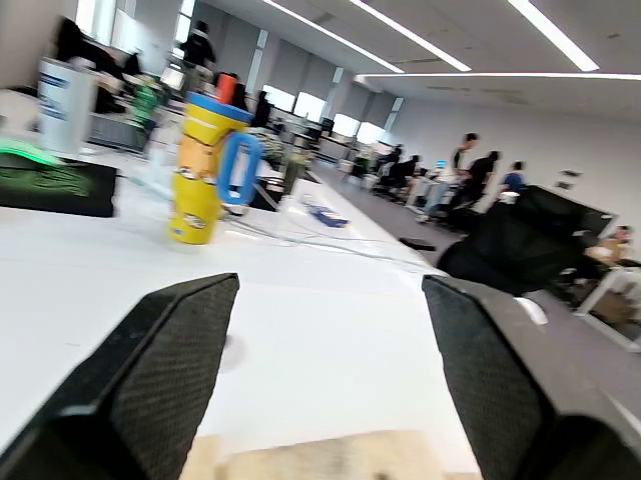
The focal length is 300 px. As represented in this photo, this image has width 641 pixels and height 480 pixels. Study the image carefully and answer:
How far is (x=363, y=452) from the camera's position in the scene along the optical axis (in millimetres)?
227

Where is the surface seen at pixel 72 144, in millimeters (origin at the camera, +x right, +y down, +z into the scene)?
(-529, -243, 629)

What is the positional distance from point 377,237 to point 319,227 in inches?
7.63

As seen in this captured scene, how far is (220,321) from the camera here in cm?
8.7

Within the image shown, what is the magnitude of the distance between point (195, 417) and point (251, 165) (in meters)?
0.383

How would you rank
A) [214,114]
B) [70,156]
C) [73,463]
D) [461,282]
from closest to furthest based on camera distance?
[73,463] < [461,282] < [214,114] < [70,156]

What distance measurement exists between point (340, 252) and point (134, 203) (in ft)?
1.301

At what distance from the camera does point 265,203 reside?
74.4cm

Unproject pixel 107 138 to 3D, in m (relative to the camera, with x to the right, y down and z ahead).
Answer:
(-0.563, -0.316, 0.779)

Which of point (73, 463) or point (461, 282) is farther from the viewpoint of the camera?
point (461, 282)

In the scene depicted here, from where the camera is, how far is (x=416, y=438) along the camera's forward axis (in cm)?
25.8

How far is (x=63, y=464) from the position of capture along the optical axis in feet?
0.146

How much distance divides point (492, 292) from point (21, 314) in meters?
0.355

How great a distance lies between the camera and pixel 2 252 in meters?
0.313

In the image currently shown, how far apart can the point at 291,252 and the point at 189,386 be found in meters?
0.509

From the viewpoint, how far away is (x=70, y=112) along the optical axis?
601 millimetres

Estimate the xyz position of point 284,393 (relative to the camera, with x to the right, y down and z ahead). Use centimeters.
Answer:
(-3.9, 12.3, 28.0)

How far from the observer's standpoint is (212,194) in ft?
1.467

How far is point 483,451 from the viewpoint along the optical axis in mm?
64

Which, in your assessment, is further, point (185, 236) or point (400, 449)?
point (185, 236)

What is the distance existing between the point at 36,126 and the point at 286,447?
3.098 feet

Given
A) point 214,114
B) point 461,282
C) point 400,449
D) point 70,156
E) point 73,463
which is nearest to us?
point 73,463

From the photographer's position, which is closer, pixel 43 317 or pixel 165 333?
pixel 165 333
